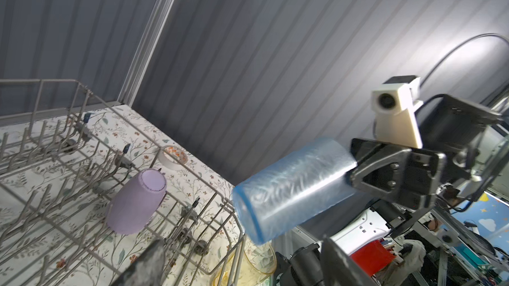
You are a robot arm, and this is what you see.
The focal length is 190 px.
Q: Would the lavender cup be cut away before the middle if you cropped the photo bit by bit from its right side? Return JSON.
A: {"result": "no"}
Q: In the camera's view, which direction should the gripper travel to get farther from the lavender cup, left or right? Return JSON.
A: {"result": "right"}
